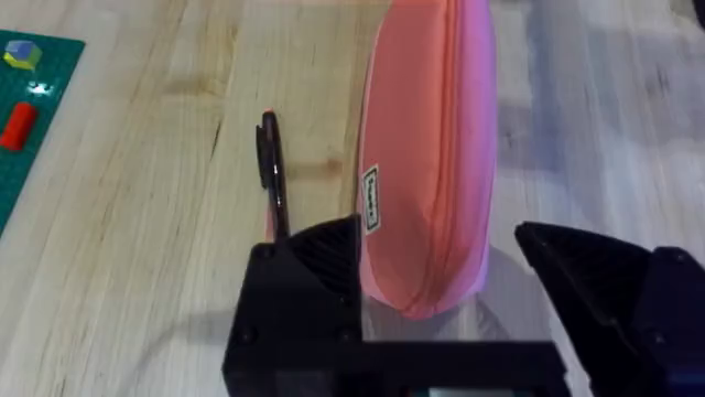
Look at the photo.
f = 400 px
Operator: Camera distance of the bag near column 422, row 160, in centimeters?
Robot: ~19.0 cm
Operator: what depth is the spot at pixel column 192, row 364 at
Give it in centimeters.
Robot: ~23.3 cm
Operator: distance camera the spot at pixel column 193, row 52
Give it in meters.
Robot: ~0.309 m
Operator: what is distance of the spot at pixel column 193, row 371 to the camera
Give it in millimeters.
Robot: ~232 mm
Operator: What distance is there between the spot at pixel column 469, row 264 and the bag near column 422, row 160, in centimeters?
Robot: ~5.5 cm
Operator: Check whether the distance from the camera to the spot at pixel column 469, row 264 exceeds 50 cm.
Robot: no
